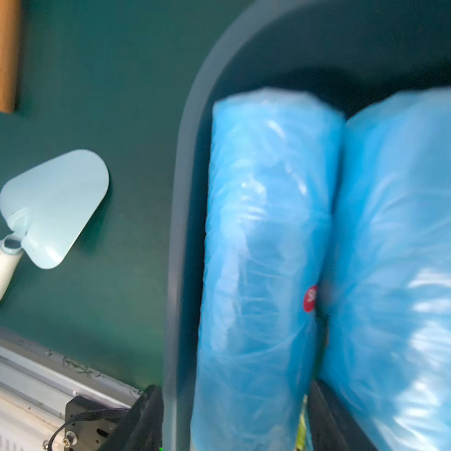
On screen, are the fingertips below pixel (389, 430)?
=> no
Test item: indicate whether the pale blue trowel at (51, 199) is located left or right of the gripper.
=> left
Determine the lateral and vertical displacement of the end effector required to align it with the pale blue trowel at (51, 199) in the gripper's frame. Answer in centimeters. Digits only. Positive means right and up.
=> -13.8, +2.8
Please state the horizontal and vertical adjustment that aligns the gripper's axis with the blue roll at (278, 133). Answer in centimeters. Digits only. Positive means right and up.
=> +1.5, +8.1
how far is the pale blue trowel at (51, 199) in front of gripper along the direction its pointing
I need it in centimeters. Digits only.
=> 12.5
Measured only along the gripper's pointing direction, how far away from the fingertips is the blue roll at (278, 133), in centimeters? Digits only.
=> 2.3
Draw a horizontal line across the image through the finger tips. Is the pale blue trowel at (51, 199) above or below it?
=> above
